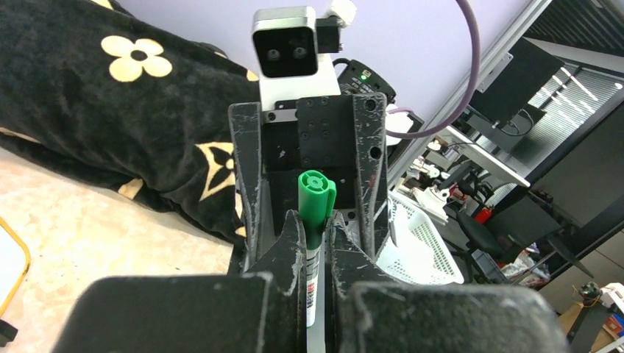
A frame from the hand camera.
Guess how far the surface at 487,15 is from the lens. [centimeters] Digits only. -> 70.0
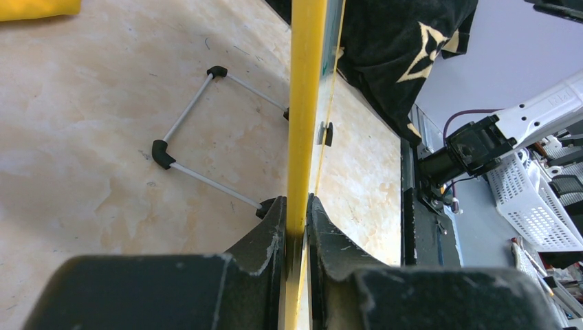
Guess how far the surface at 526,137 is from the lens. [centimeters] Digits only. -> 47.0
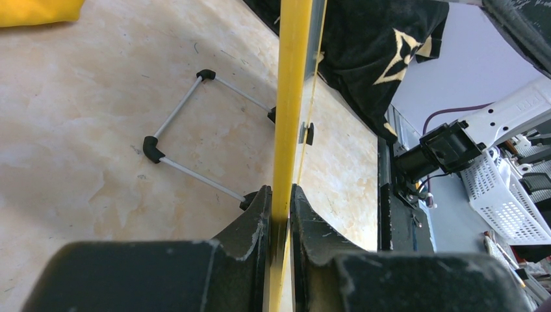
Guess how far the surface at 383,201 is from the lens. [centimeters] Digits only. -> 48.3
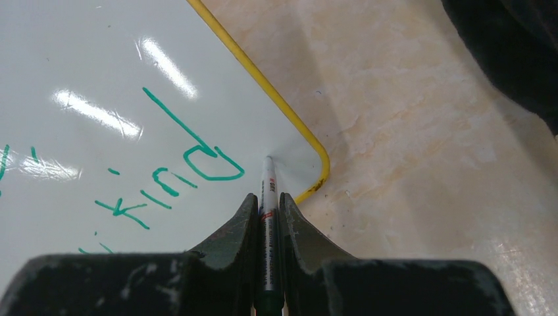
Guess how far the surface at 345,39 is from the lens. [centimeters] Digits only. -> 29.4
